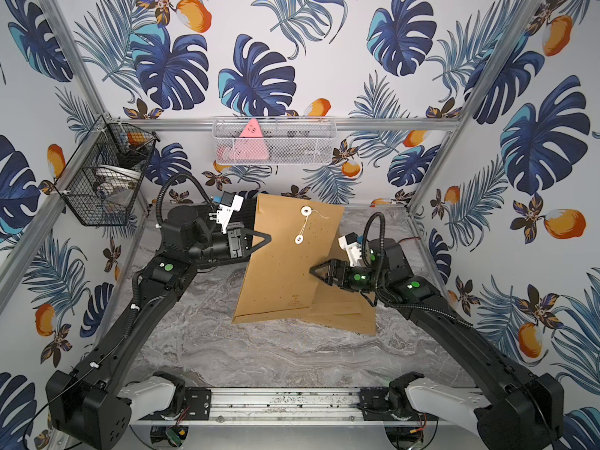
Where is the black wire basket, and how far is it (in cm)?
(100, 186), 85.1 cm
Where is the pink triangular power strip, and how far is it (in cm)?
(250, 145), 93.0 cm
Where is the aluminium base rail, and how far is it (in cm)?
(253, 405), 77.3 cm
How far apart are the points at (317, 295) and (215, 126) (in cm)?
63.4
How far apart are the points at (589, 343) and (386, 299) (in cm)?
41.4
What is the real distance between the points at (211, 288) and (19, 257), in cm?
53.4
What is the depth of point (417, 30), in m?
0.761
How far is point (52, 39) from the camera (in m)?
0.738
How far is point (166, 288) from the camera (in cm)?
50.2
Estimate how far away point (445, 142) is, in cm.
100.6
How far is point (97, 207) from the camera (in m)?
0.845
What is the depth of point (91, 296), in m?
0.908
